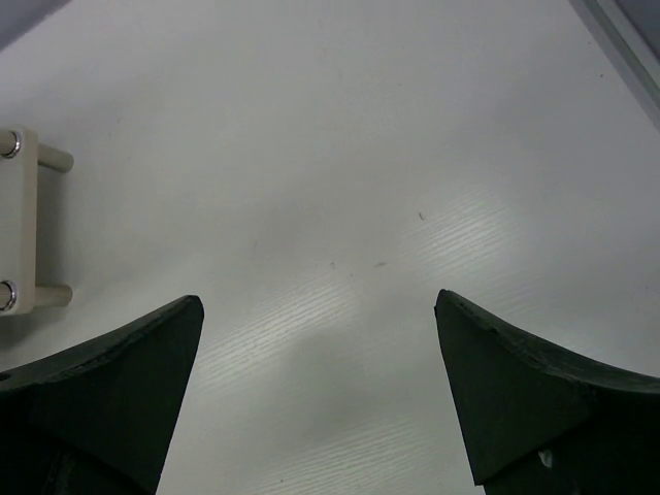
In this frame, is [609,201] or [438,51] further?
[438,51]

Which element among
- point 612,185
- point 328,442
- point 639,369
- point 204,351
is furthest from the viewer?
point 204,351

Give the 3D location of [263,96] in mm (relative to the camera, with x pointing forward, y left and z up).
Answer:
(420, 71, 159)

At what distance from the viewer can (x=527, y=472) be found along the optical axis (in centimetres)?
8.2

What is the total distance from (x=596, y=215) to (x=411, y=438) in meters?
0.238

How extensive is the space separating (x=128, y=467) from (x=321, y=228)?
0.989 ft

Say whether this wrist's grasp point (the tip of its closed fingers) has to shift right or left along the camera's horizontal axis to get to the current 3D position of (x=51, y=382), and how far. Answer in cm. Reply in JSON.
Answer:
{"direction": "left", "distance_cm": 4.5}

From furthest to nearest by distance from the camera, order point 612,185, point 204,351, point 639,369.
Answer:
point 204,351
point 612,185
point 639,369

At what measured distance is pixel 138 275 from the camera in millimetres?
435

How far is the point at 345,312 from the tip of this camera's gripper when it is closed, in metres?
0.225

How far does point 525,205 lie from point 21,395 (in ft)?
1.157

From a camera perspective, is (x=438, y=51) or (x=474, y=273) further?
(x=438, y=51)

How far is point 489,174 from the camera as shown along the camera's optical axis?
35.1cm

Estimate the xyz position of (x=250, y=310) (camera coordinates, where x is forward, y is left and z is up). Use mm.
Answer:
(395, 79, -58)

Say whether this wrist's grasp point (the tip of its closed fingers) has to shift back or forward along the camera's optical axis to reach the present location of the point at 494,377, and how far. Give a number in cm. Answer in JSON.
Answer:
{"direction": "back", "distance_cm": 5.2}

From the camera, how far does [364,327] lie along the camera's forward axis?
364 millimetres

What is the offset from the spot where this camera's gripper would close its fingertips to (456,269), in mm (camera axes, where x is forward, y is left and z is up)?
(199, -112, 3)

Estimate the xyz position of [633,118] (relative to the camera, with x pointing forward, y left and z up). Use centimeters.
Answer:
(32.6, -24.4, 10.7)

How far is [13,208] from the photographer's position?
0.410 metres

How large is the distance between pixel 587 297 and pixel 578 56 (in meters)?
0.204

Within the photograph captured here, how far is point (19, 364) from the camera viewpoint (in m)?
0.466

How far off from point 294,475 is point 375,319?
0.525 feet

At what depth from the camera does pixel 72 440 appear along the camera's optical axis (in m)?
0.076

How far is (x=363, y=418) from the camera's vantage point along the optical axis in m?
0.354

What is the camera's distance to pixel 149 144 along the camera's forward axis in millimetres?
452

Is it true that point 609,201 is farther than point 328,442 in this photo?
No

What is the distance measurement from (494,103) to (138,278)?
0.393m
